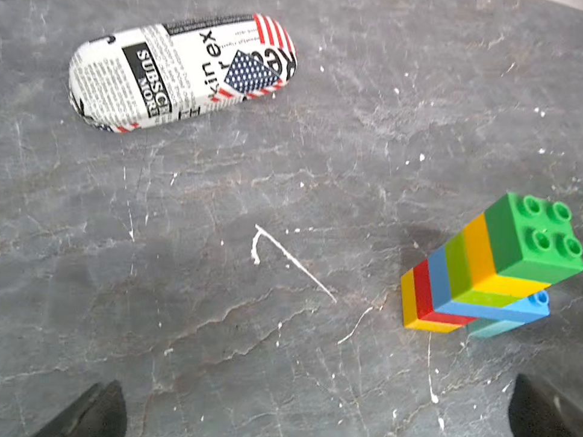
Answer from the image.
The true width of the green brick located at <538, 251> is 0.036 meters.
Seen from the camera, the yellow brick located at <489, 281> lies at a depth of 0.193 meters.
